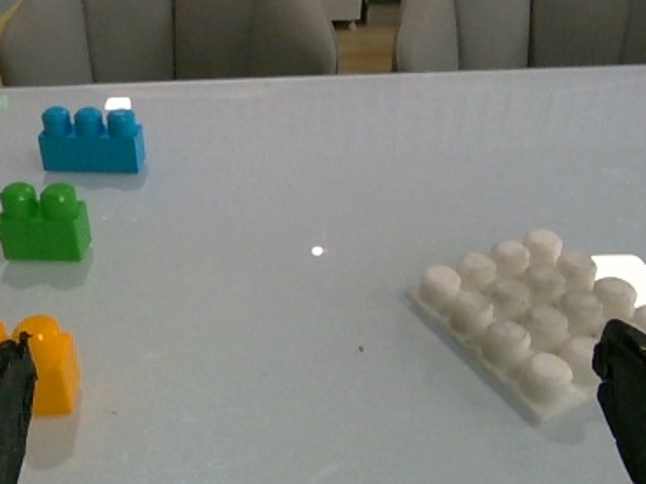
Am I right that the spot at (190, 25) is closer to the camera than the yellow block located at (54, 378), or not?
Nope.

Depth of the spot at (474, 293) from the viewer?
50.2 centimetres.

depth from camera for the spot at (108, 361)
45.2 centimetres.

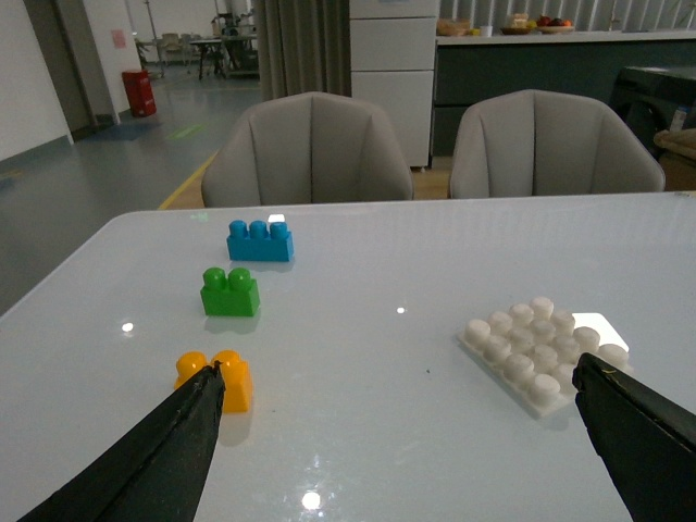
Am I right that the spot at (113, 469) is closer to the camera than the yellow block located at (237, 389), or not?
Yep.

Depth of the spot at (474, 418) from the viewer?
40.5 centimetres.

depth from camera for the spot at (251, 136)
102.0 centimetres.

